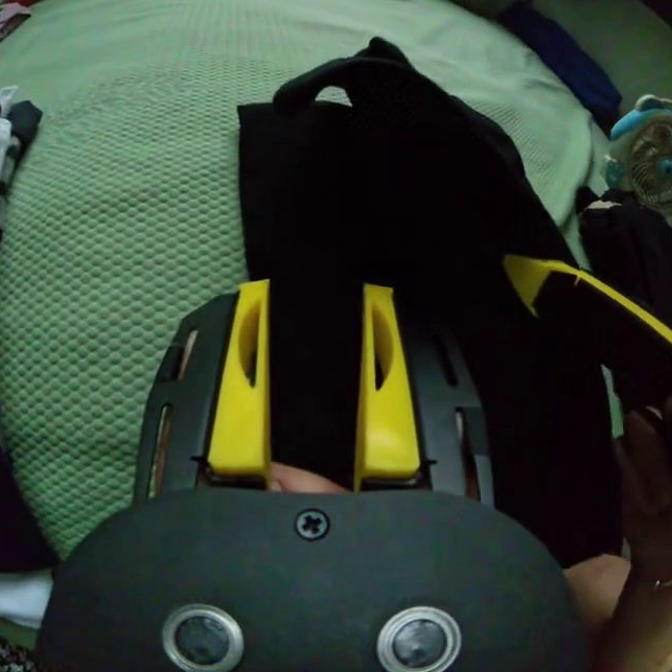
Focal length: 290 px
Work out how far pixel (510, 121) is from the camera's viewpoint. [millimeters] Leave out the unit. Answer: 308
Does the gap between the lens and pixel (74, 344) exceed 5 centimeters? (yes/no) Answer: yes
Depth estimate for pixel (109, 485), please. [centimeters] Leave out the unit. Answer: 11.7
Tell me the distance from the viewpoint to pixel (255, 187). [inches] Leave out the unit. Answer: 6.6
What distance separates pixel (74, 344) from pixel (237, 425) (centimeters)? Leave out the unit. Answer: 12.2
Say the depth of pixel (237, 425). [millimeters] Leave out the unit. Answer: 72
